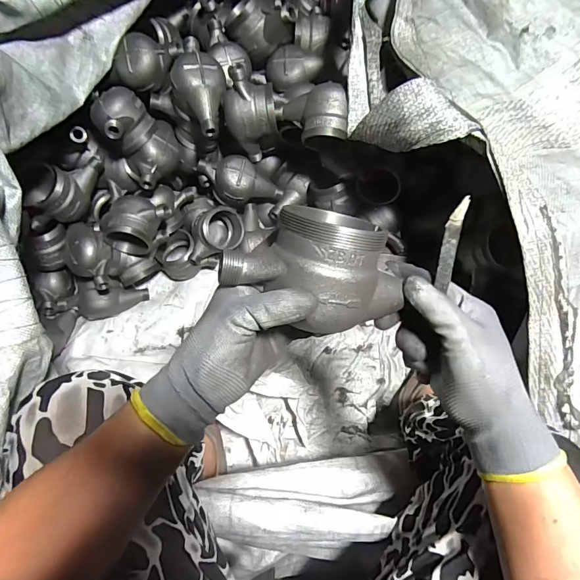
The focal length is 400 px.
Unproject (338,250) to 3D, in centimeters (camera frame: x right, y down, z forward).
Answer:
(3.1, -2.5, 25.6)

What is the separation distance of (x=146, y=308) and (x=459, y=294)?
67.1 cm

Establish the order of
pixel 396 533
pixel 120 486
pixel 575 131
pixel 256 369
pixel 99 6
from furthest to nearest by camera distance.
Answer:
pixel 99 6 → pixel 575 131 → pixel 396 533 → pixel 256 369 → pixel 120 486

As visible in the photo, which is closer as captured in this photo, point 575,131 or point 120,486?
point 120,486

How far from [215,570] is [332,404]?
386 millimetres

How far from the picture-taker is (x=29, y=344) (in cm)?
38.6

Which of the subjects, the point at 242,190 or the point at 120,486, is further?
the point at 242,190

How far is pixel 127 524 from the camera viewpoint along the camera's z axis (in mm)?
265

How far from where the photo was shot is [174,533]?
33.5cm

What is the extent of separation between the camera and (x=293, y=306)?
0.250 metres

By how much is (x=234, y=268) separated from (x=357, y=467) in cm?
37.6

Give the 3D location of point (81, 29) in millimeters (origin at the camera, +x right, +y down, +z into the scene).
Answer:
(-318, -399, 608)

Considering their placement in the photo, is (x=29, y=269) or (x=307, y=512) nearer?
(x=307, y=512)

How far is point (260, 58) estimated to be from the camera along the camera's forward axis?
70.0 cm

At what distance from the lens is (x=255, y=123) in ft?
2.085

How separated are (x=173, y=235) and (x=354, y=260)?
600 mm

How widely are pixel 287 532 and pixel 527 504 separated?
266 millimetres

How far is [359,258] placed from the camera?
261 millimetres

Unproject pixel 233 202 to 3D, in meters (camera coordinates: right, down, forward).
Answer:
(-0.108, -0.168, 0.765)

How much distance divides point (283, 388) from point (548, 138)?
518 mm

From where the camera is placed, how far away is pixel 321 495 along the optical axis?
49.0cm

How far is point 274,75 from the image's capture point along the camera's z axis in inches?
27.42

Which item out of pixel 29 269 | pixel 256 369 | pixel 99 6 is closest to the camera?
pixel 256 369
